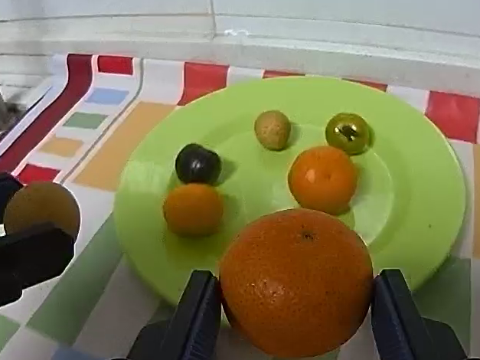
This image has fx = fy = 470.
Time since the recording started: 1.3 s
Q1. How far do you reckon the large orange at 297,283 is from the brown fruit at 42,210 (cm)? A rough figure will do. Tell me briefly.
A1. Roughly 9 centimeters in a straight line.

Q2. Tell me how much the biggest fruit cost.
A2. Can't tell the price from a photo

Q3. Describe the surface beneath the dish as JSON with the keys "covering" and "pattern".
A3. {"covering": "cloth or mat", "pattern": "multicoloured stripes and blocks"}

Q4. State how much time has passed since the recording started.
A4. 1.3 s

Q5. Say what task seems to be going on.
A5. Picking up or placing fruit with a gripper

